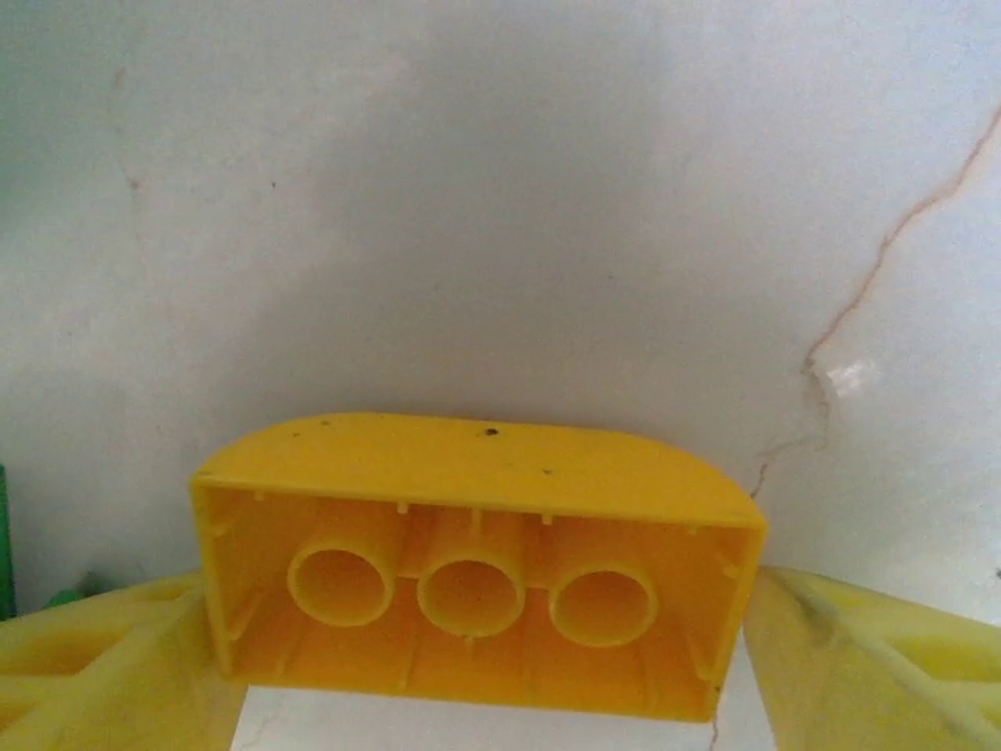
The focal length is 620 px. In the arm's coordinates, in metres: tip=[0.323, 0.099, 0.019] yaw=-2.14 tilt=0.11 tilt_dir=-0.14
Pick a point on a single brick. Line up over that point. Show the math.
Single brick: at (471, 471)
Going straight down, the gripper lands at: (506, 595)
Offset right in the picture ≈ -0.004 m
Offset up in the picture ≈ 0.028 m
Picture right, in the arm's axes = (cos(yaw), sin(yaw)) = (cos(-2.14), sin(-2.14)) = (-0.539, -0.842)
Picture up, in the arm's axes = (-sin(yaw), cos(yaw)) = (0.842, -0.539)
Move = offset right × picture right + offset up × picture up = -0.004 × (-0.539, -0.842) + 0.028 × (0.842, -0.539) = (0.026, -0.012) m
New position = tip + move = (0.323, 0.099) + (0.026, -0.012) = (0.349, 0.087) m
Length of the move = √(0.026² + (-0.012)²) = 0.029 m
Lined up before moving (within 0.02 m)? 0.029 ≥ 0.02, so no
